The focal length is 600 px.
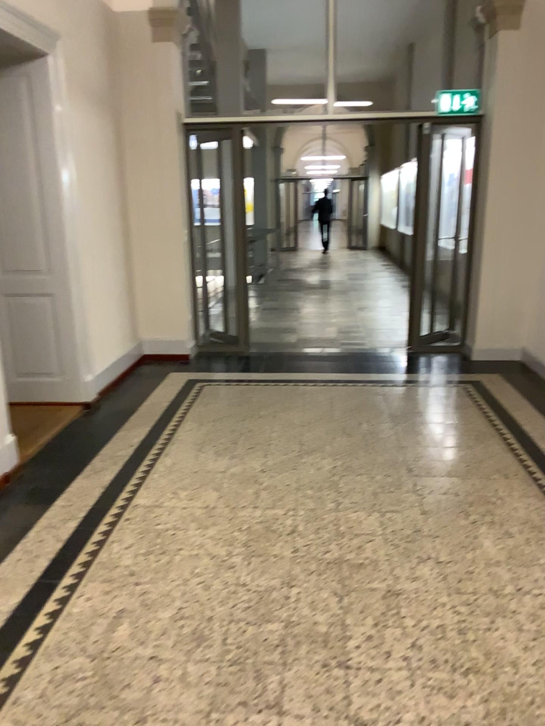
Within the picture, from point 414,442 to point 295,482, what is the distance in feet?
3.02

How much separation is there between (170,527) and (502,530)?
4.94ft

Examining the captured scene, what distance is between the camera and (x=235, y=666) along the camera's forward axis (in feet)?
6.36

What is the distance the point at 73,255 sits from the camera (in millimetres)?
4168

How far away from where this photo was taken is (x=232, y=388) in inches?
189

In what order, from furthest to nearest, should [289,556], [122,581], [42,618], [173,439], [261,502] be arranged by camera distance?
[173,439] → [261,502] → [289,556] → [122,581] → [42,618]

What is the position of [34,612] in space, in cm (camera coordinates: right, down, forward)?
(-87, 92, 219)

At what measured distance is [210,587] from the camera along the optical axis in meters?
2.34

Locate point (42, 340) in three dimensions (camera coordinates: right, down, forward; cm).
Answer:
(-164, -15, 427)

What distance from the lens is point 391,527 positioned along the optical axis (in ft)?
8.98

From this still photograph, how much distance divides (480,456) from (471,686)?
5.94ft

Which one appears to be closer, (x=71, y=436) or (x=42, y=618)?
(x=42, y=618)

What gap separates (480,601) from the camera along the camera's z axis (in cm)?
223

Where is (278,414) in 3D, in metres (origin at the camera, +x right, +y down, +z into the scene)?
(0.03, 0.37, 4.22)

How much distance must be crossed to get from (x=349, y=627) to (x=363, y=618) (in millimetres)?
70

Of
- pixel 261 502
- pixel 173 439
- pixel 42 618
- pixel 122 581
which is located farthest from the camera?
pixel 173 439

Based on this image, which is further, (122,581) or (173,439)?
(173,439)

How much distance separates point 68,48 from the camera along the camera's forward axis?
4129mm

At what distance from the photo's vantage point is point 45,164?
3941 mm

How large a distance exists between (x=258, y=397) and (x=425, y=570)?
236cm

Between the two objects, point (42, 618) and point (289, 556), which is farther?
point (289, 556)

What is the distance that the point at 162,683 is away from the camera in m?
1.88

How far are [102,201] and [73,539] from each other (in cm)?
312
